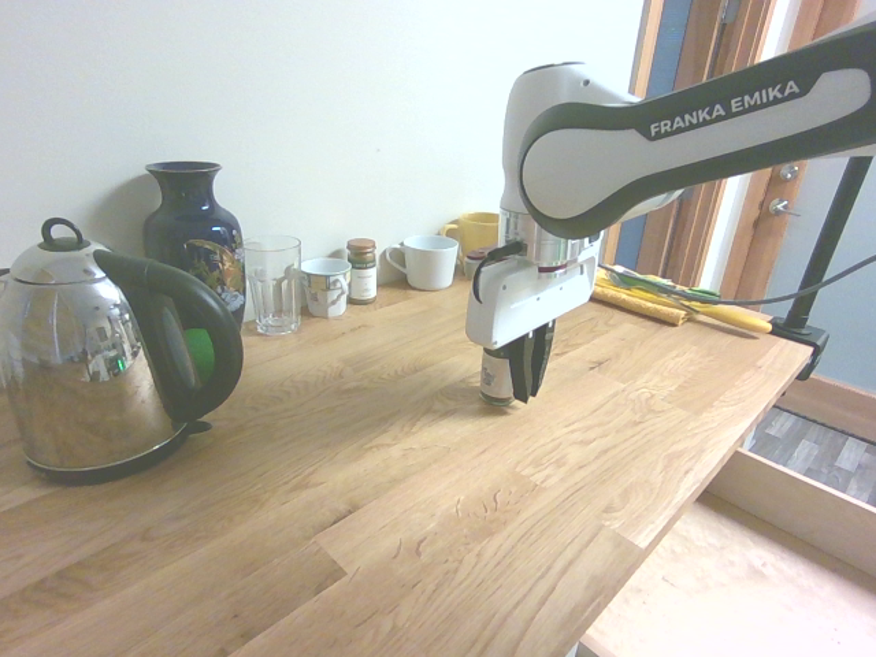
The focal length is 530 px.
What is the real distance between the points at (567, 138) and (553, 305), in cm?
24.1
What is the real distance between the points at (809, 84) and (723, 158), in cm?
5.4
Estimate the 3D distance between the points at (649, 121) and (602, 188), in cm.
5.0
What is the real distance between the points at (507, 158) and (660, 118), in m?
0.190
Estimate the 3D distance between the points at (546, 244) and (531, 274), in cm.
3.5
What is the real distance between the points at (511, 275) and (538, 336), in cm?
12.6
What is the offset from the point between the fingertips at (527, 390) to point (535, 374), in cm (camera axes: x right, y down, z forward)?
0.9, -2.0, -0.4
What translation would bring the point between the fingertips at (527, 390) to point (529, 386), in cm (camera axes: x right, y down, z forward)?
-0.2, -0.7, -2.3
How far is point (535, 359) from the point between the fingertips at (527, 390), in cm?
4.1
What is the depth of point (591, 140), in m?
0.366
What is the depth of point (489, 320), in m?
0.511
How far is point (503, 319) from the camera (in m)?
0.522
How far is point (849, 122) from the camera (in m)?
0.291
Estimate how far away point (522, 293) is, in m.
0.538
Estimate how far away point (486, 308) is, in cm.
51.0
